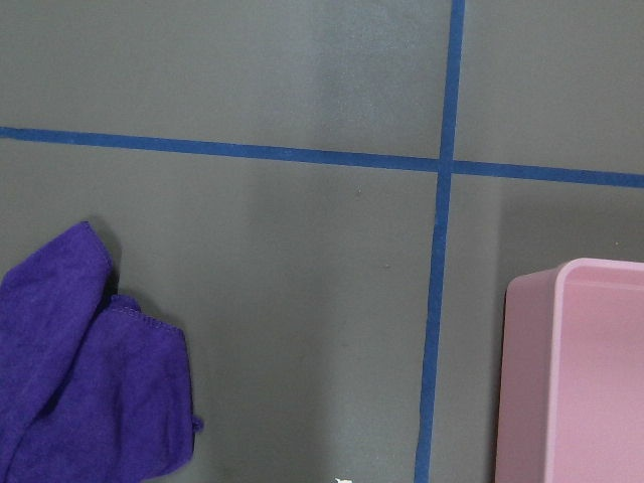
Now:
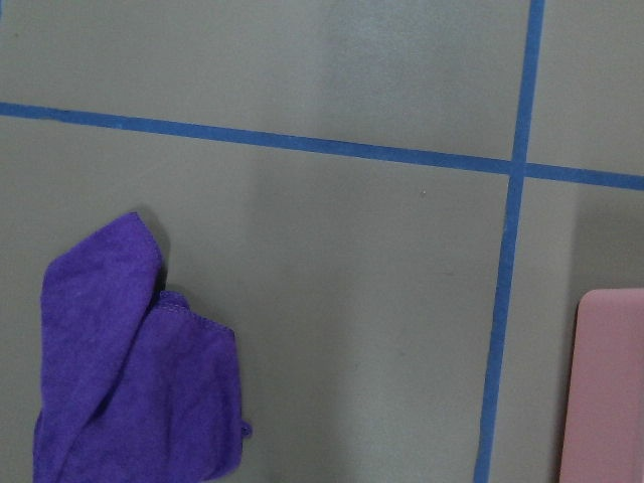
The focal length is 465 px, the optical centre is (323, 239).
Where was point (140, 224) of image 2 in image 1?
[90, 232]
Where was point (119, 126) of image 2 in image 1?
[70, 140]
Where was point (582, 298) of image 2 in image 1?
[508, 285]
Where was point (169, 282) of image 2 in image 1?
[121, 286]
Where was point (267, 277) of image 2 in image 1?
[214, 277]
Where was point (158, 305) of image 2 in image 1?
[108, 308]
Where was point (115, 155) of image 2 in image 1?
[67, 168]
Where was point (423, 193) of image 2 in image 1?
[358, 193]
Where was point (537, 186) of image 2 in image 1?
[464, 182]
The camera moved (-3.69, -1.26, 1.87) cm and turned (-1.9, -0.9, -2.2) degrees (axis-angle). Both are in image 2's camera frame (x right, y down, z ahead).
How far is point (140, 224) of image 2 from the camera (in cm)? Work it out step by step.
Same point in image 1: (90, 232)
Lens distortion: small
With the camera's turn undone = (90, 232) rotated by (1.9, 0.9, 2.2) degrees = (99, 208)
Shift in x = 99 - 140 = -41 px
Pixels from centre = 99 - 323 = -224 px
Depth = (focal length · move right - pixels from centre · move ahead) / shift = (465 · (-3.69) - (-224) · 1.87) / (-41) = (-1715.85 - (-418.88)) / (-41) = -1296.97 / (-41) = 31.6 cm
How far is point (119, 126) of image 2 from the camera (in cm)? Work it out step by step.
Same point in image 1: (70, 140)
Lens distortion: small
With the camera's turn undone = (70, 140) rotated by (1.9, 0.9, 2.2) degrees = (82, 115)
Shift in x = 82 - 119 = -37 px
Pixels from centre = 82 - 323 = -241 px
Depth = (focal length · move right - pixels from centre · move ahead) / shift = (465 · (-3.69) - (-241) · 1.87) / (-37) = (-1715.85 - (-450.67)) / (-37) = -1265.18 / (-37) = 34.2 cm
